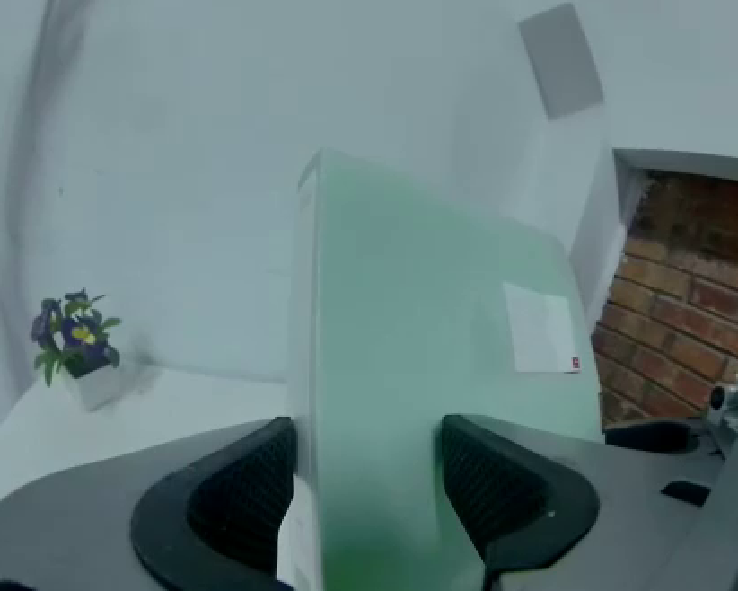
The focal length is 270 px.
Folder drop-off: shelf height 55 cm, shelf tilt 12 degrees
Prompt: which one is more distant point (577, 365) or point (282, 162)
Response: point (282, 162)

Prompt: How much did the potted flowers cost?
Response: Can't tell from the photo.

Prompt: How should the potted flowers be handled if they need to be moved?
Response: Gently, holding the pot.

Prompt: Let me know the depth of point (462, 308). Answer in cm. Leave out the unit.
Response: 11.5

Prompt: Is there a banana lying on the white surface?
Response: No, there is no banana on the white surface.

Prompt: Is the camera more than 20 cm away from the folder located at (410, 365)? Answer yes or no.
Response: No.

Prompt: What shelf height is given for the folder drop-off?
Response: The shelf height given for the folder drop-off is 55 cm.

